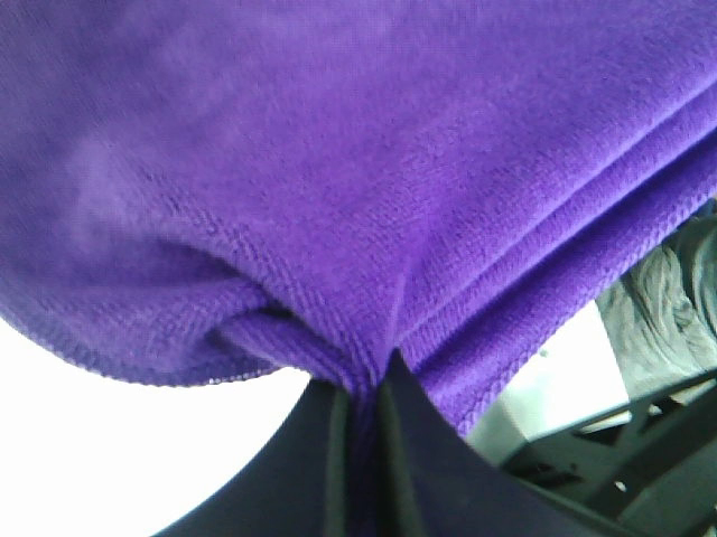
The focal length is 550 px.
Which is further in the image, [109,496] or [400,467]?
[109,496]

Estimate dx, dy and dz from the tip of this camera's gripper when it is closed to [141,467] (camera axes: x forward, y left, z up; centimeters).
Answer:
(11.0, 8.9, -6.1)

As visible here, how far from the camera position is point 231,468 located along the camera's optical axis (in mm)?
247

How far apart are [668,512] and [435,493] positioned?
43.3 cm

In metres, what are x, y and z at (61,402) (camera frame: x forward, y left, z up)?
(0.213, 0.113, -0.060)

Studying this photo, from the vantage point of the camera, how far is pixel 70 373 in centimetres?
21.2

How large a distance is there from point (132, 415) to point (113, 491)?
0.106ft

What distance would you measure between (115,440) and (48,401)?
31 millimetres

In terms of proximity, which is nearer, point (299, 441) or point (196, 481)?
point (299, 441)

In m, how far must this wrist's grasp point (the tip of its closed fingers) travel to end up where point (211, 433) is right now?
0.145

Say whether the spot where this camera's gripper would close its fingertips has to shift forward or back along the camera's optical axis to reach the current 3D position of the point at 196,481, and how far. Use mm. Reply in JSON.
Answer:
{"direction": "forward", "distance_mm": 121}

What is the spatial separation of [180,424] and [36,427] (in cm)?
5.3

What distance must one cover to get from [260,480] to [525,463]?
1.608 ft

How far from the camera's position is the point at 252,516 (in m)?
0.062

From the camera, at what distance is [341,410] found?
90mm

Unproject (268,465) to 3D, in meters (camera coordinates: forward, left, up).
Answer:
(0.075, 0.012, -0.030)

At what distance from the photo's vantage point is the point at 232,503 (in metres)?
0.065

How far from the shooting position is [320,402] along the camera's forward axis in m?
0.092

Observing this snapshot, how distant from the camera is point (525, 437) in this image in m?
0.518

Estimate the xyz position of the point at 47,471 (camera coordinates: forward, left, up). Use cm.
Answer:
(21.4, 11.9, -8.8)

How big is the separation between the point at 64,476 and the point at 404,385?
0.183 metres

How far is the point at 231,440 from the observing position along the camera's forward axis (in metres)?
0.245

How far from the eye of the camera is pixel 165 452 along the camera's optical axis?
0.768 feet

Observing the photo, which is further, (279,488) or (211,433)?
(211,433)
